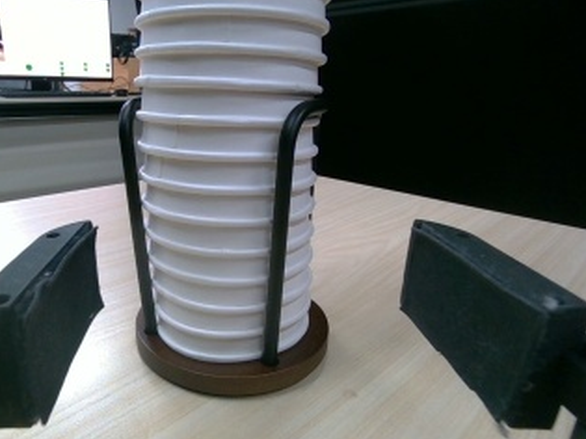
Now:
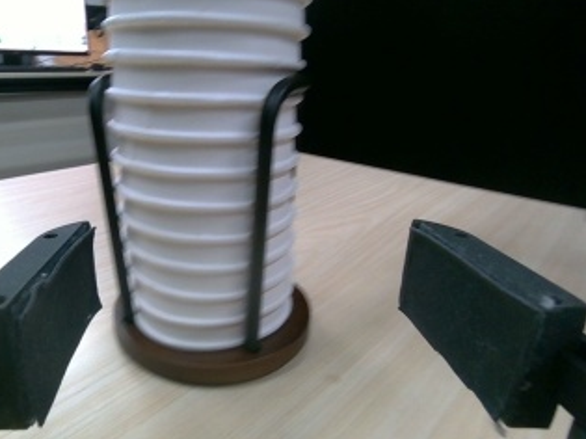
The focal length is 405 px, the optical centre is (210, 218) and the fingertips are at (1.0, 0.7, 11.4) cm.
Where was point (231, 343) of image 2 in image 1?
[250, 355]
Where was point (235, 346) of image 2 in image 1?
[253, 359]
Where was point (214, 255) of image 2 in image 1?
[234, 269]
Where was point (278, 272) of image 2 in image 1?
[296, 287]
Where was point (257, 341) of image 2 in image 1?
[275, 354]
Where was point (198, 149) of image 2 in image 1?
[220, 168]
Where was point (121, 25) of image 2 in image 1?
[151, 53]
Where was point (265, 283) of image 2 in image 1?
[283, 297]
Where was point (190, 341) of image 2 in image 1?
[209, 352]
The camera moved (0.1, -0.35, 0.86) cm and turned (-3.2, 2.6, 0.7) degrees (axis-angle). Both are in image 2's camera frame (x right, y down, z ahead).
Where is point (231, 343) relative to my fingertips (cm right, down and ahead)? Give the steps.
Match in image 1: (250, 355)
Lens distortion: small, but the parallax is too slight for a reliable depth
Depth by eye ≈ 18.5 cm
Right of the camera = (x − centre x) × depth ÷ focal length = (231 − 210) × 18.5 ÷ 405 = 1.0 cm
Down from the camera = (y − centre y) × depth ÷ focal length = (343 − 218) × 18.5 ÷ 405 = 5.7 cm
From the fingertips = (right, down, depth) − fingertips = (1.0, 5.7, 18.5) − (1.0, 0.7, 11.4) = (0.0, 5.0, 7.1) cm
Between the fingers? no
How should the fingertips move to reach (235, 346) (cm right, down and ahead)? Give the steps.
Match in image 1: (253, 359)
Lens distortion: small
Corrected for the turn = (253, 359) rotated by (3.2, -2.6, -0.7) degrees = (235, 333)
Disparity in y = 333 − 346 = -13 px
Pixels from centre = 333 − 218 = 115 px
Depth = (focal length × move down − pixels from centre × move ahead) ÷ disparity = (405 × (-0.35) − 115 × 0.86) ÷ (-13) = (-141.75 − 98.9) ÷ (-13) = -240.65 ÷ (-13) = 18.5 cm
Right of the camera = (x − centre x) × depth ÷ focal length = (235 − 210) × 18.5 ÷ 405 = 1.1 cm
Down from the camera = (y − centre y) × depth ÷ focal length = (346 − 218) × 18.5 ÷ 405 = 5.8 cm
From the fingertips = (right, down, depth) − fingertips = (1.1, 5.8, 18.5) − (1.0, 0.7, 11.4) = (0.1, 5.1, 7.1) cm
Between the fingers? no
